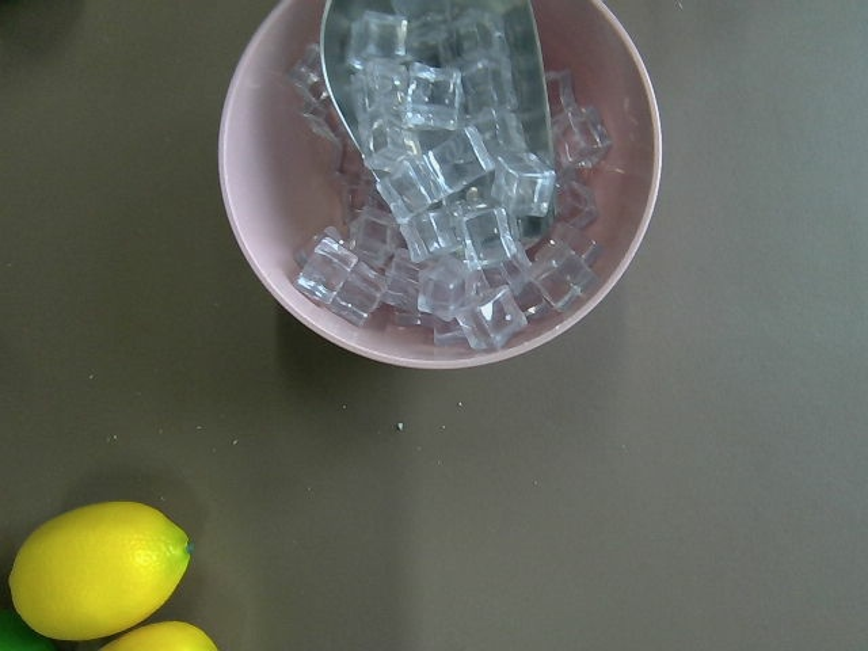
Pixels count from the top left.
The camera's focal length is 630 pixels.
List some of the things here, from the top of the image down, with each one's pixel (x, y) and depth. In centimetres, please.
1. clear ice cube: [376, 34], 29.2 cm
2. metal ice scoop: [521, 34], 28.0 cm
3. clear ice cube: [486, 82], 29.0 cm
4. clear ice cube: [434, 95], 28.9 cm
5. clear ice cube: [501, 130], 29.0 cm
6. clear ice cube: [581, 137], 32.1 cm
7. clear ice cube: [463, 159], 28.6 cm
8. clear ice cube: [524, 185], 28.5 cm
9. pink bowl: [278, 189], 32.8 cm
10. clear ice cube: [373, 232], 31.8 cm
11. clear ice cube: [429, 233], 29.3 cm
12. clear ice cube: [487, 236], 29.0 cm
13. clear ice cube: [328, 265], 30.6 cm
14. clear ice cube: [402, 275], 31.5 cm
15. clear ice cube: [442, 290], 29.6 cm
16. clear ice cube: [360, 296], 31.6 cm
17. clear ice cube: [491, 320], 29.2 cm
18. yellow lemon: [98, 570], 31.2 cm

